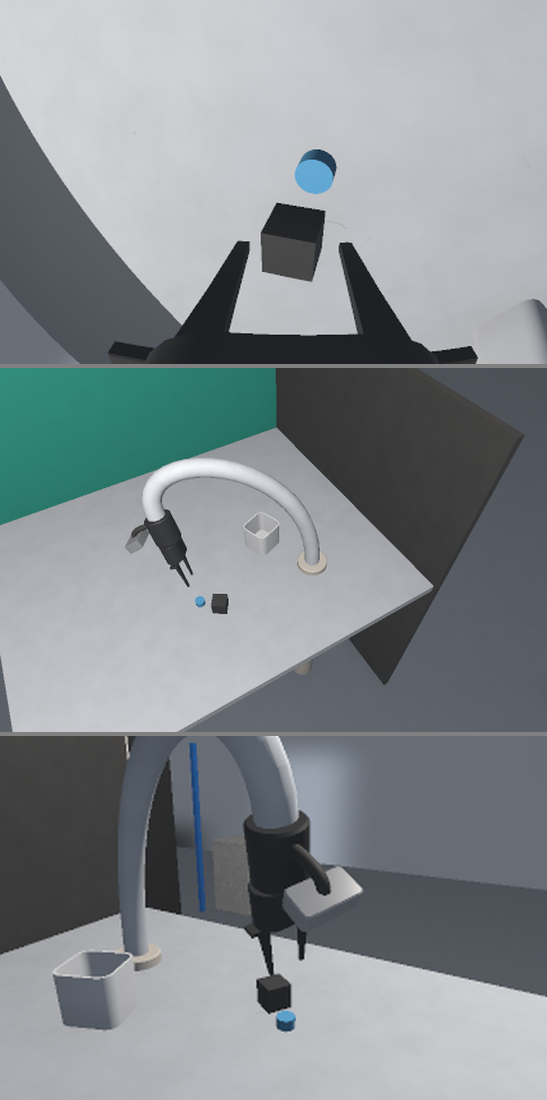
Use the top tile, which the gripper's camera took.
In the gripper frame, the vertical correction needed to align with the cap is 1.5cm up.
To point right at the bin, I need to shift 19.8cm right and 13.8cm down.
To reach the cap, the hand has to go right.
